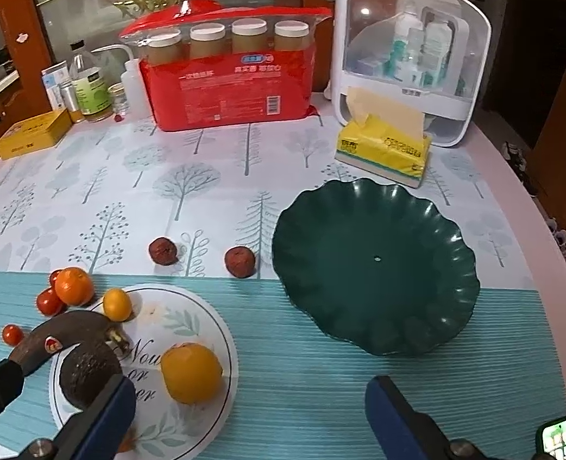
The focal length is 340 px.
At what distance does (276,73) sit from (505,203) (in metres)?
0.433

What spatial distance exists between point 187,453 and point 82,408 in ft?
0.327

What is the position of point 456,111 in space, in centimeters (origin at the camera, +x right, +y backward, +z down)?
(29.8, -49.2, -21.4)

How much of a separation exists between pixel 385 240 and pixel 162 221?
0.279m

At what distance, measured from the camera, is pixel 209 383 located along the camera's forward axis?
238mm

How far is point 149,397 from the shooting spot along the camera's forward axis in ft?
0.839

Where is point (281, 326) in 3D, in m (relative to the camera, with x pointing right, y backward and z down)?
(-0.001, -0.313, 0.094)

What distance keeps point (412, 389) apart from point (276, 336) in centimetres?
14.3

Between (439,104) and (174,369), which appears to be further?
(439,104)

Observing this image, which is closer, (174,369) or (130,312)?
(174,369)

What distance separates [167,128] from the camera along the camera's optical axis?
1.846ft

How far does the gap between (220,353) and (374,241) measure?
216 mm

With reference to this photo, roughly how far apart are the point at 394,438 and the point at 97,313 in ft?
1.010

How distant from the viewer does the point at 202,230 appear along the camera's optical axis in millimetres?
400

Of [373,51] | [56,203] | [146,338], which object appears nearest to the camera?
[146,338]

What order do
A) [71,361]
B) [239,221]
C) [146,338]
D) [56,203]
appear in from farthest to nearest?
[56,203]
[239,221]
[146,338]
[71,361]

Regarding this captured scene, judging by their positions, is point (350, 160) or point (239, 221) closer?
point (239, 221)

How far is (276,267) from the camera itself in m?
0.325

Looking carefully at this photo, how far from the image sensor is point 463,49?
42.9 centimetres

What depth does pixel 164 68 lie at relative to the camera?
0.459m

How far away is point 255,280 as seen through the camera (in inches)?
13.80

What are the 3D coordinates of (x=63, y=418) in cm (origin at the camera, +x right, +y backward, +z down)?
(-21.1, -22.8, 17.5)

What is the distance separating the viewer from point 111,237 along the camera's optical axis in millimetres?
391
